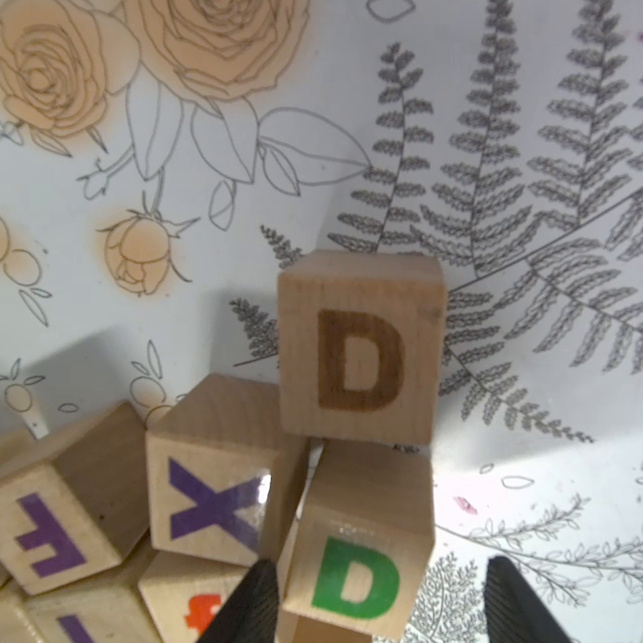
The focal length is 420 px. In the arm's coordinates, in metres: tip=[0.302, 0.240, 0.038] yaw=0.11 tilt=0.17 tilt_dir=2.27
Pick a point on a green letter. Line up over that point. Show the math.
Green letter: at (343, 553)
Spot straight below the gripper: (378, 581)
Gap right in the picture ≈ -0.008 m
Gap up in the picture ≈ 0.009 m
Picture right, in the arm's axes = (cos(yaw), sin(yaw)) = (cos(0.11), sin(0.11)) = (0.994, 0.110)
Picture up, in the arm's axes = (-sin(yaw), cos(yaw)) = (-0.110, 0.994)
Move = gap right × picture right + gap up × picture up = -0.008 × (0.994, 0.110) + 0.009 × (-0.110, 0.994) = (-0.009, 0.008) m
Target = tip + move = (0.302, 0.240) + (-0.009, 0.008) = (0.293, 0.248) m
Length of the move = √((-0.009)² + 0.008²) = 0.012 m
Lined up before the move (within 0.02 m)? 0.012 < 0.02, so yes
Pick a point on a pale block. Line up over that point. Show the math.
Pale block: at (226, 462)
Spot straight below the gripper: (378, 581)
Gap right in the picture ≈ -0.032 m
Gap up in the picture ≈ 0.029 m
Picture right, in the arm's axes = (cos(yaw), sin(yaw)) = (cos(0.11), sin(0.11)) = (0.994, 0.110)
Picture up, in the arm's axes = (-sin(yaw), cos(yaw)) = (-0.110, 0.994)
Move = gap right × picture right + gap up × picture up = -0.032 × (0.994, 0.110) + 0.029 × (-0.110, 0.994) = (-0.035, 0.025) m
Target = tip + move = (0.302, 0.240) + (-0.035, 0.025) = (0.267, 0.265) m
Length of the move = √((-0.035)² + 0.025²) = 0.043 m
Lined up before the move (within 0.02 m)? 0.043 ≥ 0.02, so no
